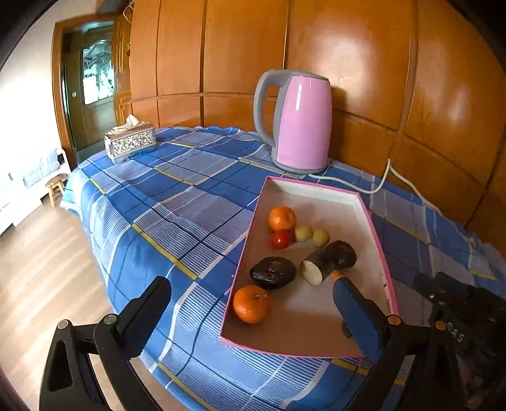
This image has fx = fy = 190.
- Under the rule 'ignore the pink kettle unless it is the nearer of it and the red tomato at pixel <281, 237> to the lens', is the pink kettle ignored?
- Yes.
- If the photo were read like a map with north at the top, which of the pink kettle or the red tomato at pixel <281, 237> would be further north?
- The pink kettle.
- With depth measured from the camera, does `depth(the pink kettle) > depth(the red tomato at pixel <281, 237>)` hold?
- Yes.
- On a crowded shelf, which would be harder to squeeze into a gap, the pink kettle or the red tomato at pixel <281, 237>?
- The pink kettle.
